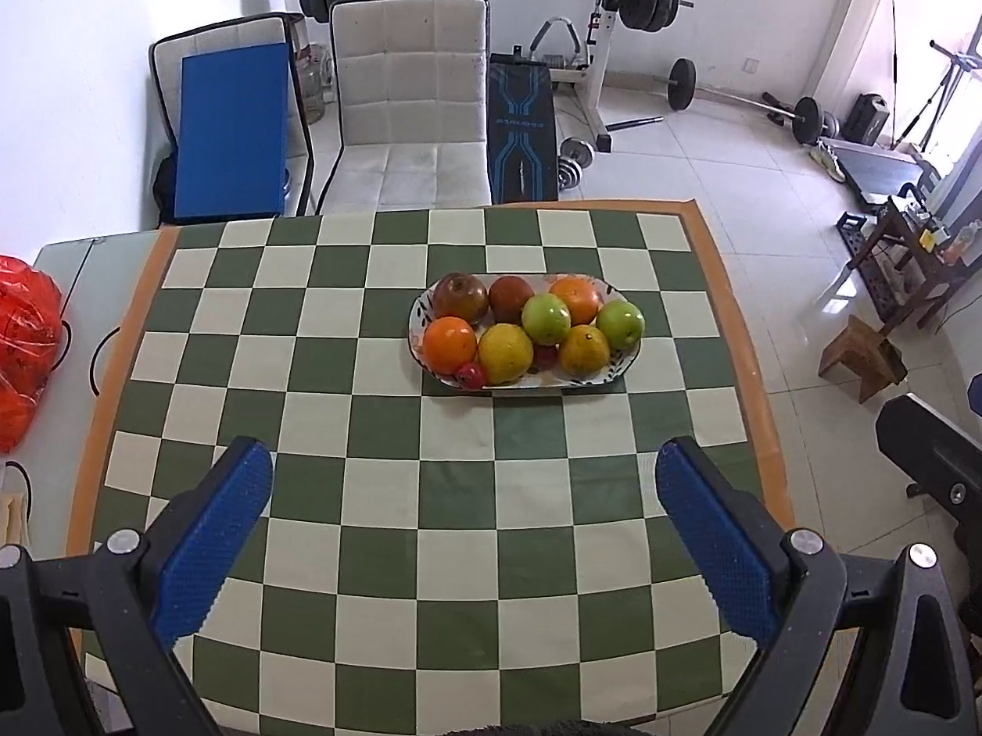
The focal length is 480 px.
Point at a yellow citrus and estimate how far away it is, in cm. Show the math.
Pixel: (505, 353)
Endpoints: (505, 324), (505, 384)
Size in pixels = 384 - 324 = 60 px
Real size ≈ 6.2 cm
Distance from the camera = focal length × real size / size in pixels = 480 × 6.2 / 60 = 49.6 cm
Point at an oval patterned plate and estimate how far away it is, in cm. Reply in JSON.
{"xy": [613, 364], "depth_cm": 53.1}
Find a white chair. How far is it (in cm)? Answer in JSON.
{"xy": [411, 107], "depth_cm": 118.1}
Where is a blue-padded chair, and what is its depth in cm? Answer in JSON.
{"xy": [231, 130], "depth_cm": 100.8}
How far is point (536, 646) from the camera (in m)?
0.369
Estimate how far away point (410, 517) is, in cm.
44.6
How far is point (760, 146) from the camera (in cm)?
208.6
